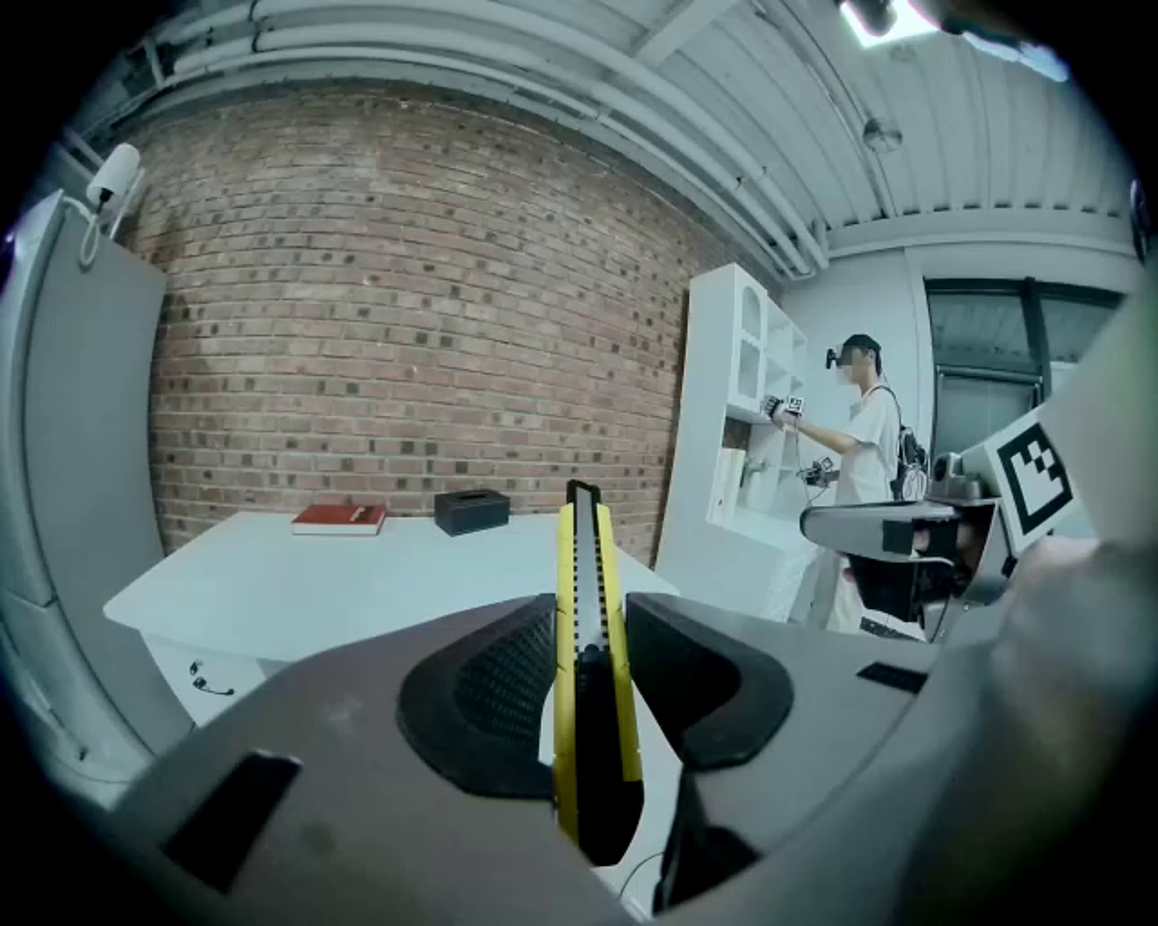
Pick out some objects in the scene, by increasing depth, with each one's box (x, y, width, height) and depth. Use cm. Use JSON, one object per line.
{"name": "black box", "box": [434, 490, 76, 45], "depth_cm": 73.7}
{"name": "white shelf cabinet", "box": [657, 264, 159, 356], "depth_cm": 102.2}

